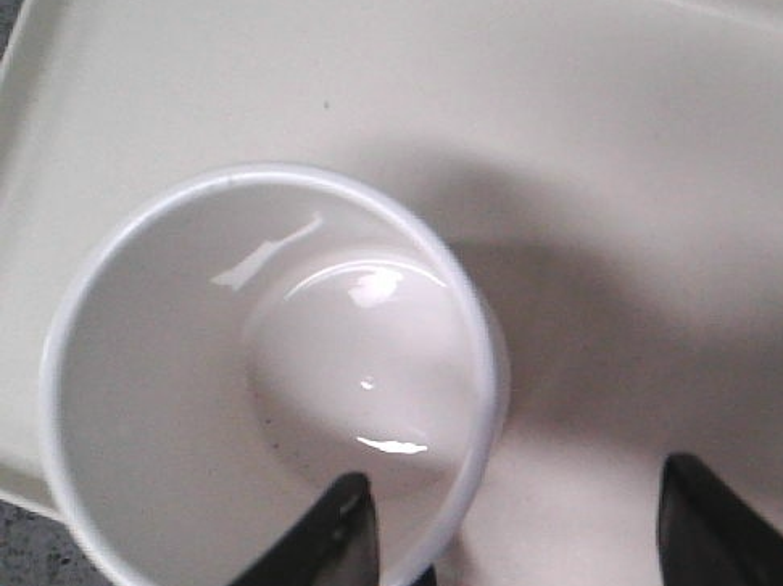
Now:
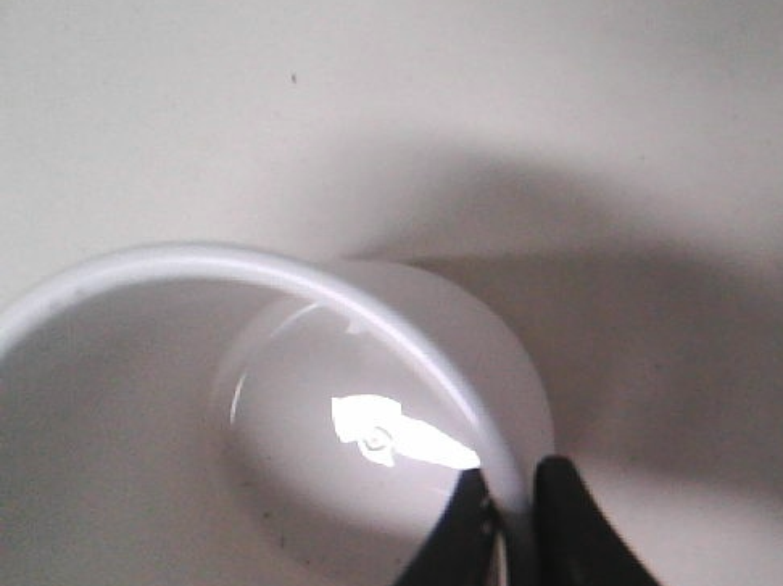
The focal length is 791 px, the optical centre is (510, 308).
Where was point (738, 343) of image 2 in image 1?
[644, 336]
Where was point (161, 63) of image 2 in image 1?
[220, 74]
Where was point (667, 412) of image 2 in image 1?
[586, 385]
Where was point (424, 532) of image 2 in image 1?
[383, 461]
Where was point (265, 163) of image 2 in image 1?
[292, 159]
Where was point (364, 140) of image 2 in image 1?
[374, 151]
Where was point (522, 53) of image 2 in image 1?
[503, 100]
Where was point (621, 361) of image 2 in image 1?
[554, 341]
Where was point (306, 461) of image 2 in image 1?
[295, 394]
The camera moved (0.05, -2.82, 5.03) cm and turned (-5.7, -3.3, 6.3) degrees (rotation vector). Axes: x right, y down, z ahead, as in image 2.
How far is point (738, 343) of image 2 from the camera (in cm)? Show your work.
Match in image 1: (644, 336)
Lens distortion: small
With the camera's turn undone = (644, 336) rotated by (5.7, 3.3, -6.3) degrees = (690, 240)
Parallax in y = 240 − 343 = -103 px
Pixels from centre = 240 − 308 = -68 px
Depth = (focal length × move down − pixels from centre × move ahead) / parallax = (791 × (-2.82) − (-68) × 5.03) / (-103) = (-2230.62 − (-342.04)) / (-103) = -1888.58 / (-103) = 18.3 cm
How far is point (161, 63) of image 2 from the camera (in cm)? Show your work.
Match in image 1: (220, 74)
Lens distortion: small
With the camera's turn undone = (220, 74) rotated by (5.7, 3.3, -6.3) degrees = (234, 23)
Parallax in x = 234 − 161 = 73 px
Pixels from centre = 234 − 510 = -276 px
Depth = (focal length × move right − pixels from centre × move ahead) / parallax = (791 × 0.05 − (-276) × 5.03) / 73 = (39.55 − (-1388.28)) / 73 = 1427.83 / 73 = 19.6 cm
